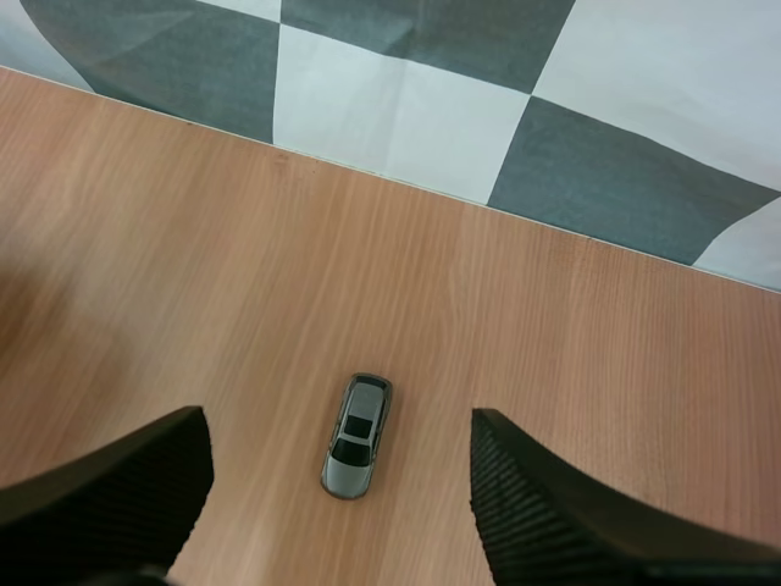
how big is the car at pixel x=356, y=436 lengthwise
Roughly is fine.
66 mm.

